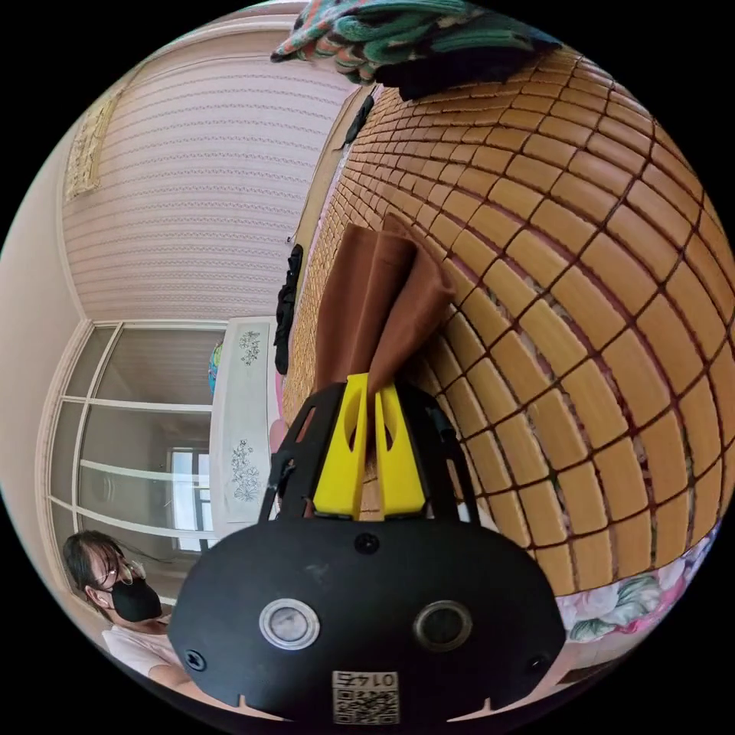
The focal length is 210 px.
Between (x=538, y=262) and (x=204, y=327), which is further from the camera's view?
(x=204, y=327)

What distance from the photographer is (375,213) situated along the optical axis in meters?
0.248

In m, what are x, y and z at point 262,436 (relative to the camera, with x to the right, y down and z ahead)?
(-0.709, 0.405, 1.291)

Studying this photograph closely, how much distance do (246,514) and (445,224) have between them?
1.495 meters

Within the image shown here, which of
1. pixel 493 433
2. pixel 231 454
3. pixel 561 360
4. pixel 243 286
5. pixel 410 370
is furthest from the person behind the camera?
pixel 243 286

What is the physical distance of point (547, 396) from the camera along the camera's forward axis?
81 mm

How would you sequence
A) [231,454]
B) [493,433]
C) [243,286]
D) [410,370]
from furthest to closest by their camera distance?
1. [243,286]
2. [231,454]
3. [410,370]
4. [493,433]

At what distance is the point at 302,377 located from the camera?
0.661 meters

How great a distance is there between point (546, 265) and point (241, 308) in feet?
7.027

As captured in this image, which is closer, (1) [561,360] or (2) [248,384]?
(1) [561,360]

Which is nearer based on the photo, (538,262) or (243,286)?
(538,262)

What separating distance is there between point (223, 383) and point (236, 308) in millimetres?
740

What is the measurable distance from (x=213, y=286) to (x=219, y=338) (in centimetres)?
52.9

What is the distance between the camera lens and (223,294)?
1.529 meters

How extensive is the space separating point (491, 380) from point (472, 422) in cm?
2.9

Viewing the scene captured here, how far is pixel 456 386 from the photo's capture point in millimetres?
134

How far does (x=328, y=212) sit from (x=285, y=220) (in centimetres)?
109.0

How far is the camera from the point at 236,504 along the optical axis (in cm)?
99.8

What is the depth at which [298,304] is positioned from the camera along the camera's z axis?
2.776 ft

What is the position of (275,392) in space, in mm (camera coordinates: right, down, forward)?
(-695, 129, 1487)

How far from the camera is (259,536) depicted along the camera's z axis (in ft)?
0.142

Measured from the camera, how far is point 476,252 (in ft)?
0.376

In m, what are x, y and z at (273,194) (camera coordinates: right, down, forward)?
(-0.645, -1.206, 1.053)
